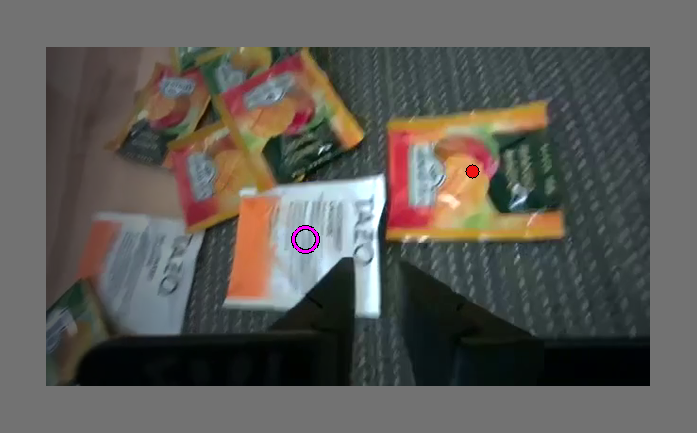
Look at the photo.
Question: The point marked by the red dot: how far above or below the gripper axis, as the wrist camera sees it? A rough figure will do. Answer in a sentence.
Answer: Shift 3 cm up to line up.

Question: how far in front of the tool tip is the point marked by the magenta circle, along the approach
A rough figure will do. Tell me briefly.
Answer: Still 4 cm.

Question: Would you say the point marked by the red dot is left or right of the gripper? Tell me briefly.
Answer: Should be right.

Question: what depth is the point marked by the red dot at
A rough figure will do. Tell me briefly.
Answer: Looks like 15 cm.

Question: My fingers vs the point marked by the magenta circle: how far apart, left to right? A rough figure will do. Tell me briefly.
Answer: Should be 3 cm left.

